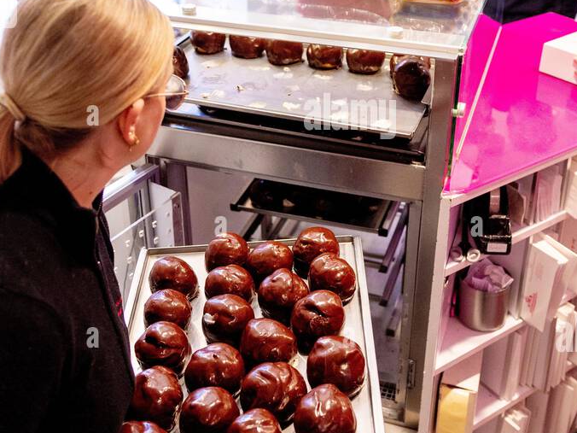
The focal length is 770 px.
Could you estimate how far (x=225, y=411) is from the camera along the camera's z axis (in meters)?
1.43

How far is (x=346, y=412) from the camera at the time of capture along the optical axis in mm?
1418

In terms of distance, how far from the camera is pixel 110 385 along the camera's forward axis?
1.28 metres

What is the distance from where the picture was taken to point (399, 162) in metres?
1.81

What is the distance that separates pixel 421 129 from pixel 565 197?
26.1 inches

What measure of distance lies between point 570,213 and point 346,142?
0.83 metres

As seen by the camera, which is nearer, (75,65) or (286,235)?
(75,65)

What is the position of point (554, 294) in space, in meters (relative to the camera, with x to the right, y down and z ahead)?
(0.79, 0.23, 2.25)

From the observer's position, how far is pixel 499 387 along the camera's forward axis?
2485 millimetres

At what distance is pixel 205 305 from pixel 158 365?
0.17 meters

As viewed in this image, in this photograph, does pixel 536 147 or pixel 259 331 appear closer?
pixel 259 331

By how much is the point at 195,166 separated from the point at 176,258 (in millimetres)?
338

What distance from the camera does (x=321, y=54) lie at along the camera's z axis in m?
2.04

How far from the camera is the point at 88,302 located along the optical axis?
4.09 feet

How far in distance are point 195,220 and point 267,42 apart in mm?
636

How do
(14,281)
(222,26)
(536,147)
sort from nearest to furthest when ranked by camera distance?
(14,281)
(222,26)
(536,147)

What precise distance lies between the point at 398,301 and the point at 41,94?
182 cm

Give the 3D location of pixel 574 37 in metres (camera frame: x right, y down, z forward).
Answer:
(0.97, -0.60, 2.50)

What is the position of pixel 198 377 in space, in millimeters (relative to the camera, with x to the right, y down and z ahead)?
(-171, 307, 1533)

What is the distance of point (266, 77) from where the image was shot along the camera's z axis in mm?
2049

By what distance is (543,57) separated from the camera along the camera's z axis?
246cm

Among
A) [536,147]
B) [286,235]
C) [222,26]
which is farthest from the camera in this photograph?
[286,235]

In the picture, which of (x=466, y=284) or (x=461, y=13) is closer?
(x=461, y=13)
